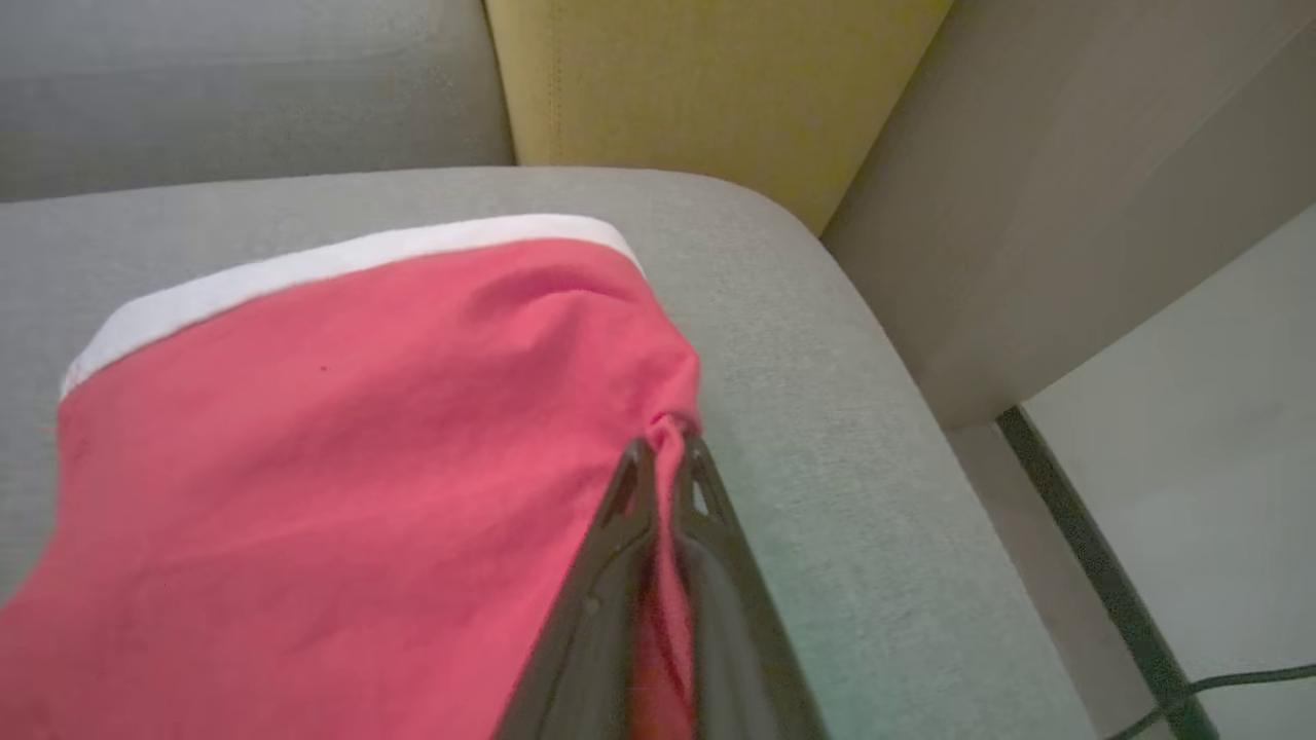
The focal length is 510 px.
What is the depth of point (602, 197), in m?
0.275
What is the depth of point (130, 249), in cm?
22.2
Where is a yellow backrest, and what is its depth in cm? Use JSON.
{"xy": [700, 83], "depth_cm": 33.0}
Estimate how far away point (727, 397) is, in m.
0.202
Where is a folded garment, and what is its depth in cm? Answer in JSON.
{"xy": [338, 432], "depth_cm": 15.5}
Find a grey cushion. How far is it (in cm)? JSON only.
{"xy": [884, 432], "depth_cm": 21.2}
